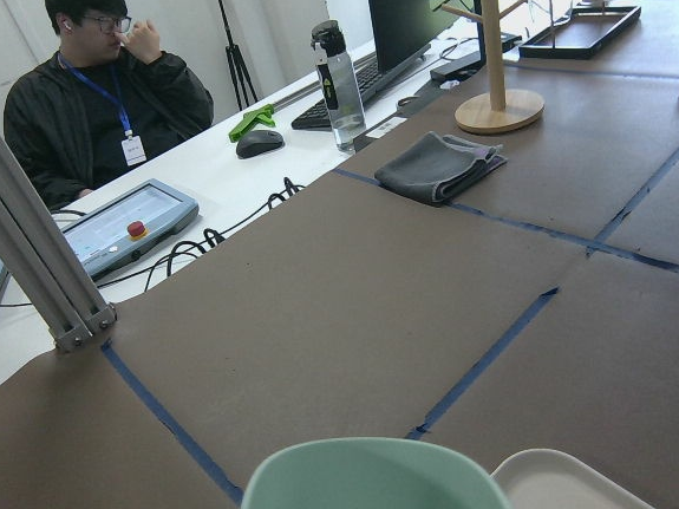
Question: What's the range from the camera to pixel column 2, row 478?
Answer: Somewhere near 19.0 inches.

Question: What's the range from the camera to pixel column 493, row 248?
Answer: Somewhere near 22.9 inches.

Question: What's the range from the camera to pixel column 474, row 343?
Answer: Somewhere near 18.9 inches.

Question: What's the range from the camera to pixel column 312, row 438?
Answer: Somewhere near 17.3 inches.

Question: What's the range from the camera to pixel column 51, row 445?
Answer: Somewhere near 19.8 inches.

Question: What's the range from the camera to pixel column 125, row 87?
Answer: Somewhere near 63.2 inches.

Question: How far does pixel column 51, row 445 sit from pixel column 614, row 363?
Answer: About 19.5 inches, straight-line.

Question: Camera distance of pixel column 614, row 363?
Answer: Roughly 16.9 inches from the viewpoint.

